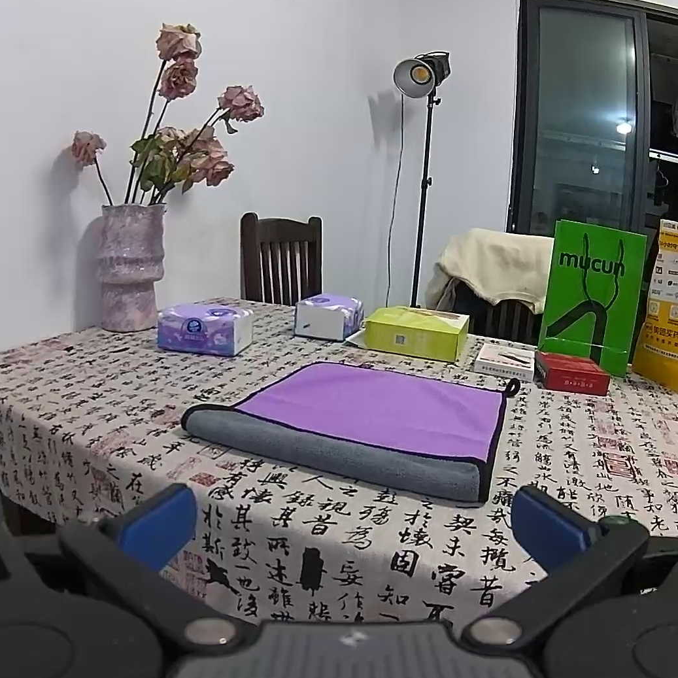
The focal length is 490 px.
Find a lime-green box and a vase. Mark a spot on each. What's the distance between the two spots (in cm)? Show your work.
Lime-green box: at (413, 331), depth ≈ 81.5 cm
Vase: at (133, 231), depth ≈ 78.8 cm
Difference in the image plane ≈ 53.3 cm
Depth difference = 81.5 - 78.8 = 2.7 cm
Distance = sqrt(difference in the image plane^2 + depth difference^2) = sqrt(53.3^2 + 2.7^2) = 53.4 cm
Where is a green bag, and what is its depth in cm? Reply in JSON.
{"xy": [599, 263], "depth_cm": 78.3}
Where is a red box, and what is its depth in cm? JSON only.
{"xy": [562, 372], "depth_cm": 70.2}
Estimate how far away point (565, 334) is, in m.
0.84
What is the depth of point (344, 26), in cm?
155.2
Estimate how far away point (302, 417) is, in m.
0.53
